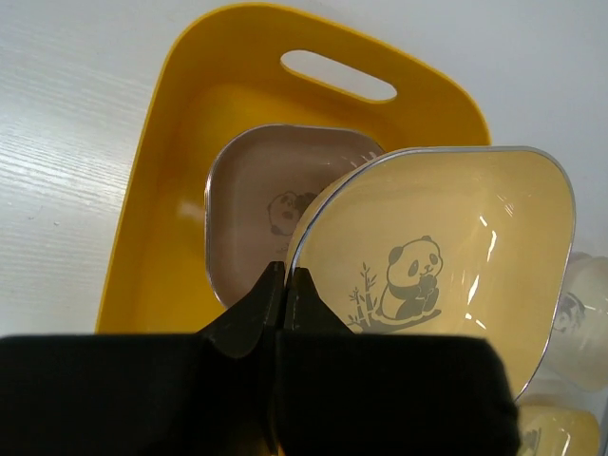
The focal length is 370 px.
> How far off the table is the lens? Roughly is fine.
31 centimetres
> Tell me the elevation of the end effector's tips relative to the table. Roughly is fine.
17 centimetres
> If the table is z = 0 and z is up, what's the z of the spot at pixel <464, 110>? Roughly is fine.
11 centimetres
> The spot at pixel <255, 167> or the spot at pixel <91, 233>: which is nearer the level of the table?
The spot at pixel <91, 233>
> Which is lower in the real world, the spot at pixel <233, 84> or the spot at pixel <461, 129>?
The spot at pixel <233, 84>
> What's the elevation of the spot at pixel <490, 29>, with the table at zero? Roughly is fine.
0 centimetres
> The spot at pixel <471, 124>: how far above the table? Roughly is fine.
11 centimetres
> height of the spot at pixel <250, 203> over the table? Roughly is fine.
3 centimetres
